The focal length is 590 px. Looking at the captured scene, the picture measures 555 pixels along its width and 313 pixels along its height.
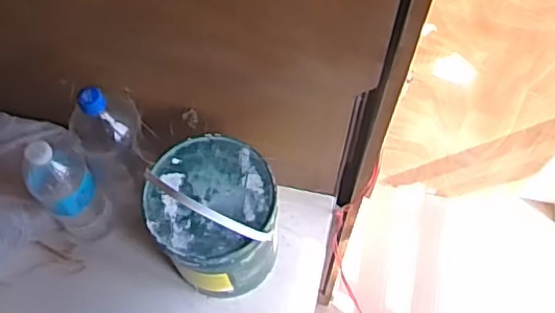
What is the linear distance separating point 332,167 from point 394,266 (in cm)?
92.8

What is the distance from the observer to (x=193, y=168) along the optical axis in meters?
0.77

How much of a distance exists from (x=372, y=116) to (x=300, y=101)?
3.59 inches

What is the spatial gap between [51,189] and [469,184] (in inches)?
48.95

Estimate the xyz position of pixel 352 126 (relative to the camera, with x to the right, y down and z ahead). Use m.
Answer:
(0.097, -0.038, 0.765)

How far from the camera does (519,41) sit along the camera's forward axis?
1126 millimetres

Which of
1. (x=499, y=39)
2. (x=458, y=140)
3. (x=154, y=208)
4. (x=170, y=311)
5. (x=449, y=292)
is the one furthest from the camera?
(x=449, y=292)

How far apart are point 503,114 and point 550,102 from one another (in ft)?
0.36

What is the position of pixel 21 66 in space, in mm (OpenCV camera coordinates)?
(-360, -127, 834)

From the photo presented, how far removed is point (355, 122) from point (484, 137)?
31.71 inches

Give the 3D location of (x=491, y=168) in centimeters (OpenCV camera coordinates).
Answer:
(57.4, 3.2, 157.7)

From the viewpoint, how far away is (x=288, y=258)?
92.4 centimetres

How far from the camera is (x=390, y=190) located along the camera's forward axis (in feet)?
5.82

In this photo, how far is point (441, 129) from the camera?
55.95 inches

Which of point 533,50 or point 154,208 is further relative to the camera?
point 533,50

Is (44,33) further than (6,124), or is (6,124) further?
(6,124)

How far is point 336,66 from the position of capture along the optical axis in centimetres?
65.9

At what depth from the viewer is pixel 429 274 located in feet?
5.53

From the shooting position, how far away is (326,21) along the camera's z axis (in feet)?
1.99

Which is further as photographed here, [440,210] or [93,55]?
[440,210]

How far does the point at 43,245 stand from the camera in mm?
927

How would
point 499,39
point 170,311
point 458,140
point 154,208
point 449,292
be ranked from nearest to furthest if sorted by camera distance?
point 154,208, point 170,311, point 499,39, point 458,140, point 449,292

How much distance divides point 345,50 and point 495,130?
0.90 meters
